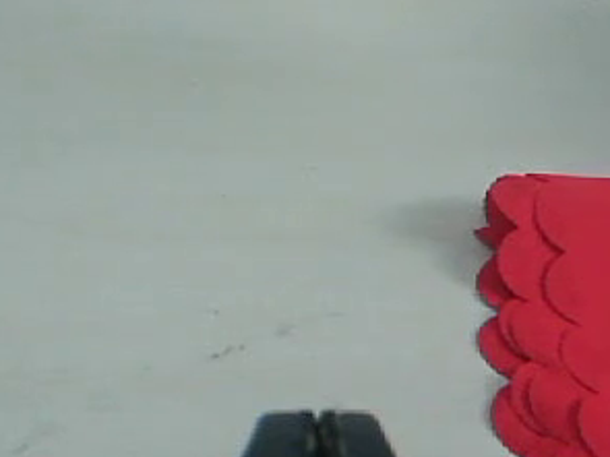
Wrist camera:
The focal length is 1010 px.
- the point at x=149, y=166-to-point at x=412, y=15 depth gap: 14.6 cm
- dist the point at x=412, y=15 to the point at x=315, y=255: 24.9 cm
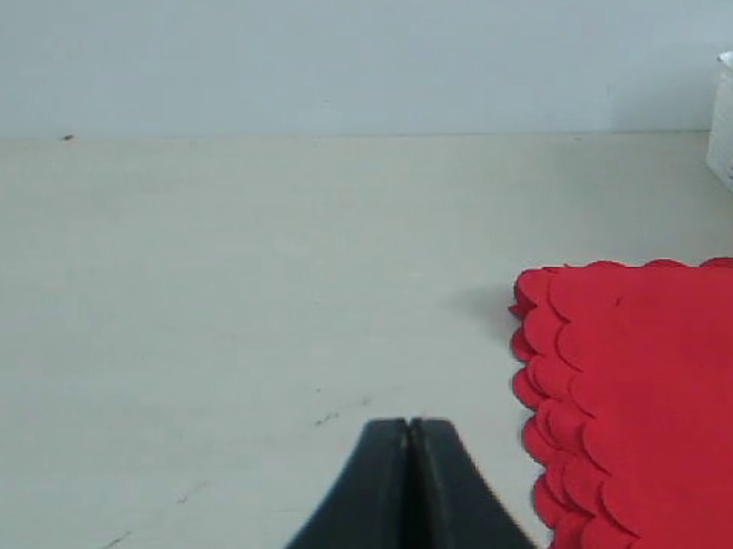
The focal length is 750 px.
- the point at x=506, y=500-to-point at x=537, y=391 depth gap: 5.4 cm
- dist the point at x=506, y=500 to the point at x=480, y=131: 41.4 cm
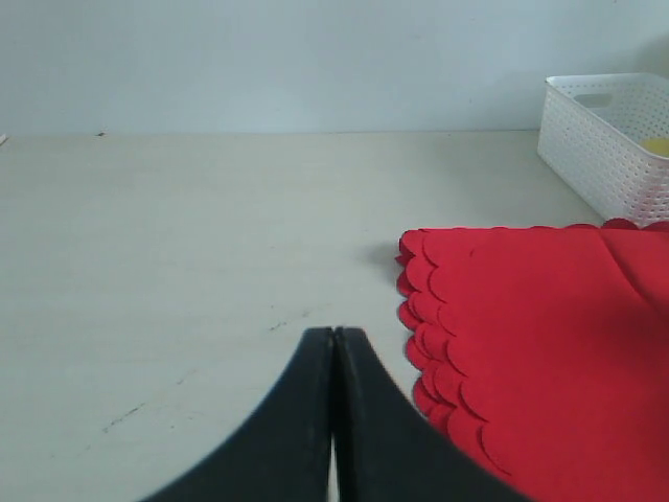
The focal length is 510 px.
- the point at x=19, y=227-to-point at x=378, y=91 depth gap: 15.8 cm
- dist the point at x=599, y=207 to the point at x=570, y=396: 25.3 cm
